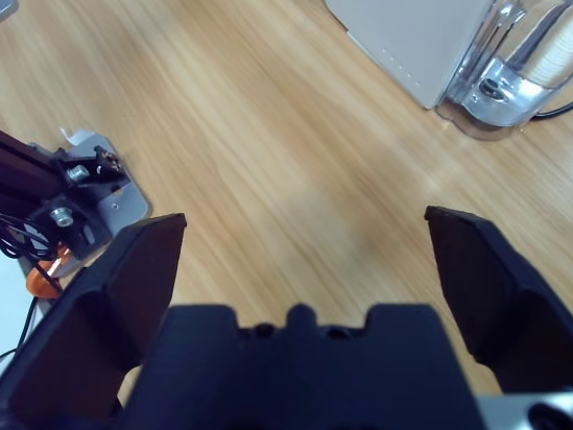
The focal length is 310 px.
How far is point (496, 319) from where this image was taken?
0.077 meters

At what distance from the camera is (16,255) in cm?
26.6

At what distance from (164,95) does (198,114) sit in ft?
0.154

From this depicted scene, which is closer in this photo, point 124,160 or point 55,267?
point 55,267

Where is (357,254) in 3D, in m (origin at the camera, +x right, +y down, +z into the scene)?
(0.063, 0.035, 0.271)

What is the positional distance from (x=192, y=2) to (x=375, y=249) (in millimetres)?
352

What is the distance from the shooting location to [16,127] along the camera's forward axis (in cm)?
35.5

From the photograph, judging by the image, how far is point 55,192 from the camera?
0.870ft

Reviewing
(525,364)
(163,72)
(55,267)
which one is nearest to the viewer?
(525,364)

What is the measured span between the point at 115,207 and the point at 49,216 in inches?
1.99

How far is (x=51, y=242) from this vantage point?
0.902 ft

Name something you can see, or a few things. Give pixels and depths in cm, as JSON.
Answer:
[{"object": "white coffee machine", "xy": [416, 20], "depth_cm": 24.6}]

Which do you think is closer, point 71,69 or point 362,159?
point 362,159

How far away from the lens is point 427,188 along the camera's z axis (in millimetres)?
281

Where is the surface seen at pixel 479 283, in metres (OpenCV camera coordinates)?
(0.055, 0.020, 0.085)

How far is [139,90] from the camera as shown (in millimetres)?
349

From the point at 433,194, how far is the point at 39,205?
33.8 centimetres

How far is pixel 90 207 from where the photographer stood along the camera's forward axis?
292 mm
